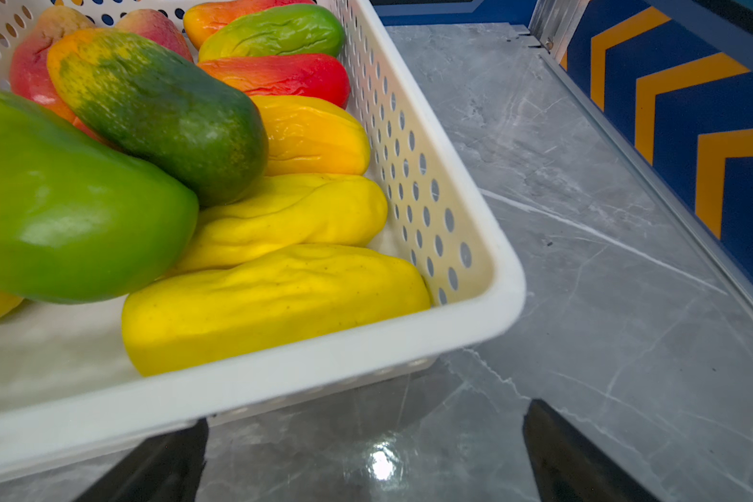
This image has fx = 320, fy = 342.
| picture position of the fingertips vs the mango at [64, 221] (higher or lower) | Lower. |
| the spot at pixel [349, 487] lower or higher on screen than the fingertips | Lower. |
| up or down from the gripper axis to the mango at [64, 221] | Up. |
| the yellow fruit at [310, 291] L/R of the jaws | Left. |
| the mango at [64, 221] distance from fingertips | 12cm. |
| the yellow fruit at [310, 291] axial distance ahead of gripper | 5cm. |
